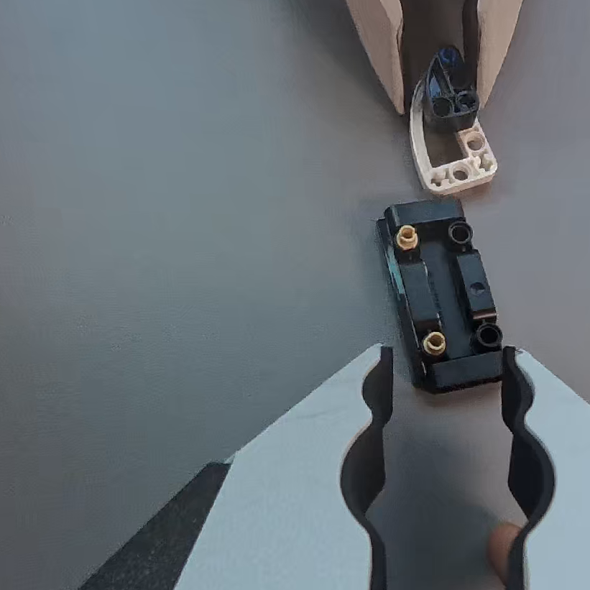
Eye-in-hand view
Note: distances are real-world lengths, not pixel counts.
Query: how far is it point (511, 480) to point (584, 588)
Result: They're about 1.6 inches apart.
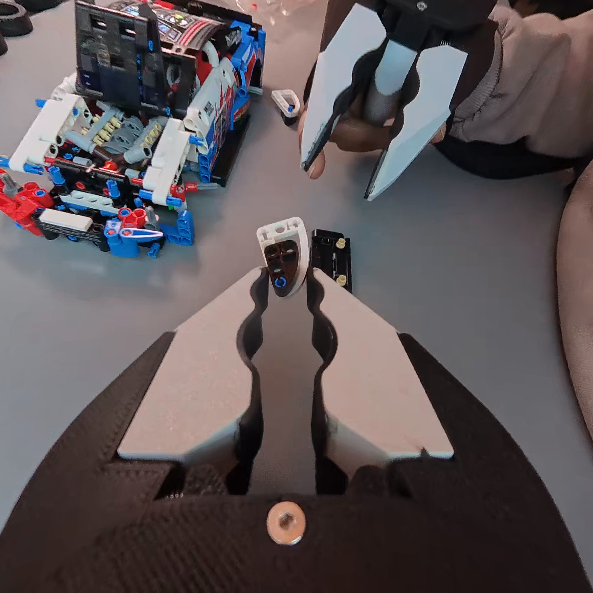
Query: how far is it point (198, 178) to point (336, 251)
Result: They're about 4.8 inches apart.
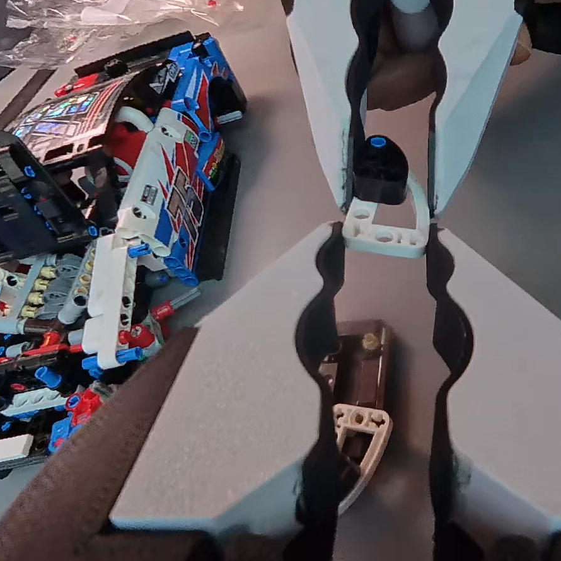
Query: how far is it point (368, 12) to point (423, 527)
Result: They're about 6.6 inches apart.
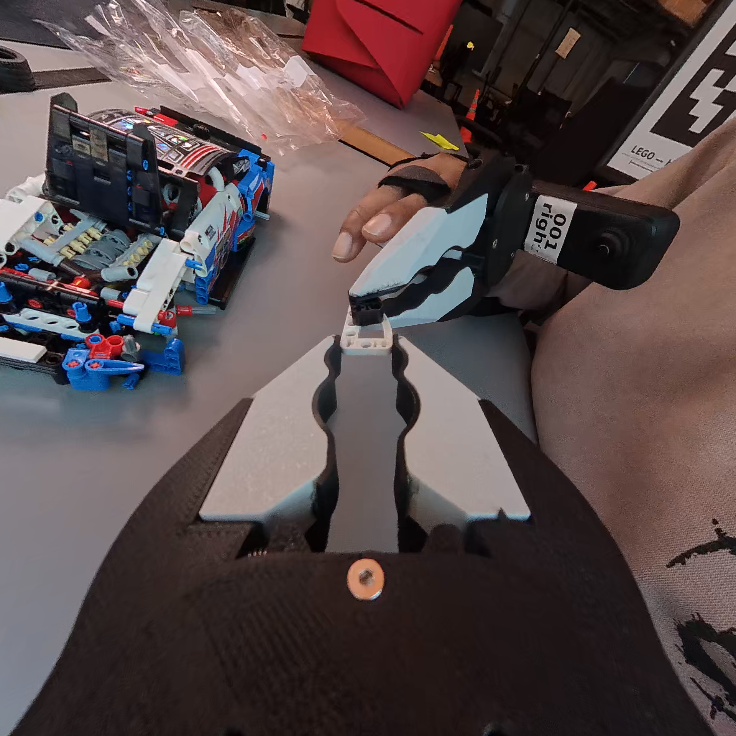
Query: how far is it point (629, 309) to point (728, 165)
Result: They're about 4.5 inches apart.
